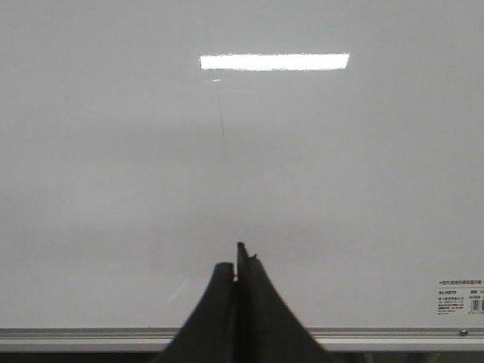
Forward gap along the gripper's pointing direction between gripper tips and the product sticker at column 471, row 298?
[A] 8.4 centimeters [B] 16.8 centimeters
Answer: B
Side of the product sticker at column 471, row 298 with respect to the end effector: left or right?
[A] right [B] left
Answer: A
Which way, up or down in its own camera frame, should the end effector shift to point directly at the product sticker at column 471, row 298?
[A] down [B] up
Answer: A
